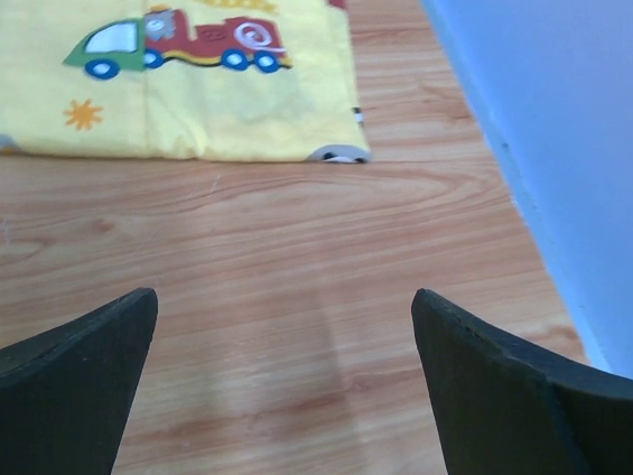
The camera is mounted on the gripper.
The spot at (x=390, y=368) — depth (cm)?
approx. 23.6 cm

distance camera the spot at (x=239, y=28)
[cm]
approx. 30.1 cm

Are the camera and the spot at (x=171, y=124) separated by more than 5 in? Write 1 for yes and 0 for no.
1

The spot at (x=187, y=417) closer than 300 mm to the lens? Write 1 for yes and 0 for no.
1

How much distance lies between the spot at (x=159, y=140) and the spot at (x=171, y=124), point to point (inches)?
approx. 0.5 in

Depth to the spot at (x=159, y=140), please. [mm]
approx. 244 mm

